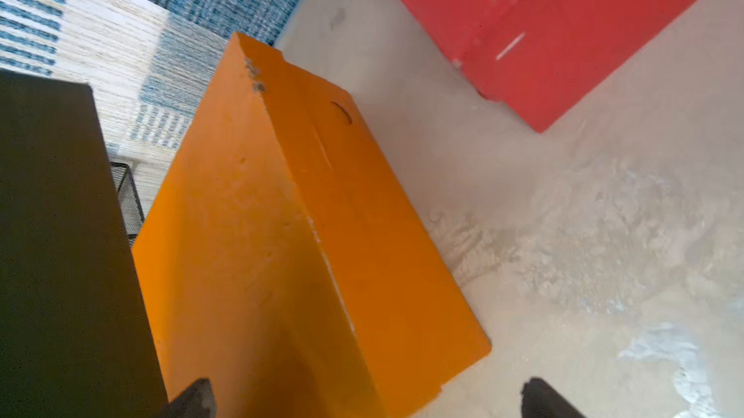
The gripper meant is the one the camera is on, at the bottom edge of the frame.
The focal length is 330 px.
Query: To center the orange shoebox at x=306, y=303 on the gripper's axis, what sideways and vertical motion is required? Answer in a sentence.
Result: The sideways and vertical offset from the gripper's axis to the orange shoebox at x=306, y=303 is 3.2 centimeters left and 2.4 centimeters down.
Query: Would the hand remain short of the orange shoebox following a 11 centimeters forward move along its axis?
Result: no
